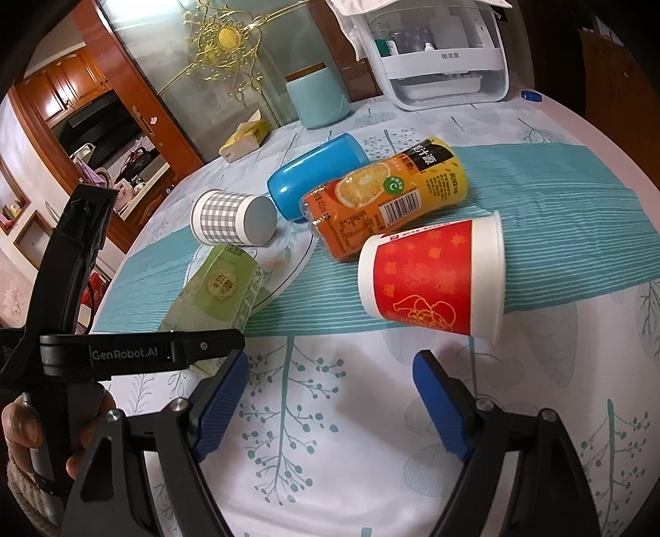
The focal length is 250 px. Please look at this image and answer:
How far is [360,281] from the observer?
0.137 meters

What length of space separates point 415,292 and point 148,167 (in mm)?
1927

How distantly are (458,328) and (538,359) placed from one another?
0.223 feet

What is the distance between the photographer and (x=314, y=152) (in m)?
0.230

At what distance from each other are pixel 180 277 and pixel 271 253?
0.164m

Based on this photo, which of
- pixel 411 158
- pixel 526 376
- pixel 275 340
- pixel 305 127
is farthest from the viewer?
pixel 305 127

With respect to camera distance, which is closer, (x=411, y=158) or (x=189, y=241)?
(x=411, y=158)

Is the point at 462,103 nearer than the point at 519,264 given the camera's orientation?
No

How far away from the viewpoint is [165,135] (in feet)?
1.979

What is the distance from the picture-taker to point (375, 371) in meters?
0.150

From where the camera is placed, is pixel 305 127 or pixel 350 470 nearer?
pixel 350 470

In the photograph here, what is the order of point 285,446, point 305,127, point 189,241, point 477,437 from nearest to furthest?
1. point 477,437
2. point 285,446
3. point 189,241
4. point 305,127

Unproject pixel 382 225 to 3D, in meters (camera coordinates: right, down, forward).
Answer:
(0.037, -0.043, 0.176)

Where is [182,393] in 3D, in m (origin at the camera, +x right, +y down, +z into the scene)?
(-0.141, 0.102, 0.193)

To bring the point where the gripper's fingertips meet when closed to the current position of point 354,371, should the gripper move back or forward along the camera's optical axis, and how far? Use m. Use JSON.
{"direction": "forward", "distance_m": 0.026}

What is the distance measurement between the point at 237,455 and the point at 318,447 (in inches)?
2.57

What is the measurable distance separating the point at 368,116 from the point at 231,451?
54.1 centimetres

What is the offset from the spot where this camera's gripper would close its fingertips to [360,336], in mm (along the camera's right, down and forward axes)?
(19, -1, 39)

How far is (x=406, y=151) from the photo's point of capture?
172mm

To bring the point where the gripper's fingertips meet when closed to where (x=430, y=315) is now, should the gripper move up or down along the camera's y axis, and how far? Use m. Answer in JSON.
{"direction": "up", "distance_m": 0.021}

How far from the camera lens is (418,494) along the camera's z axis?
0.314 ft

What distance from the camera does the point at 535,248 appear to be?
0.147m

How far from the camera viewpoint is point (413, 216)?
0.181 meters

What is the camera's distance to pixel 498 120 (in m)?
0.265

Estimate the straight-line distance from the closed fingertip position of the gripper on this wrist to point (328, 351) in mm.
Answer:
43

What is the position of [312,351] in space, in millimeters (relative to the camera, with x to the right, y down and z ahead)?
(-13, 47, 175)

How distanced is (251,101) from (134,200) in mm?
1122
